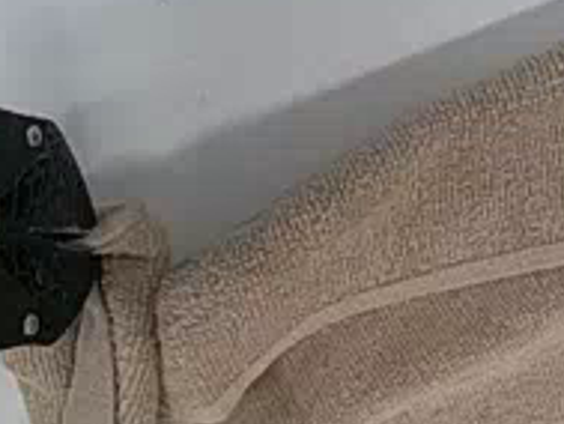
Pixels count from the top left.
What's the z-distance of the spot at pixel (213, 64) from the camera? Answer: 23.1 centimeters
Is the spot at pixel (293, 40) in excess of 43 centimeters from the lens? Return a boolean. Answer: false
Work out how far the spot at pixel (258, 135) is from the camera's viewpoint. Answer: 24.0 centimeters
What's the depth to the spot at pixel (341, 13)? Answer: 22.8 centimeters
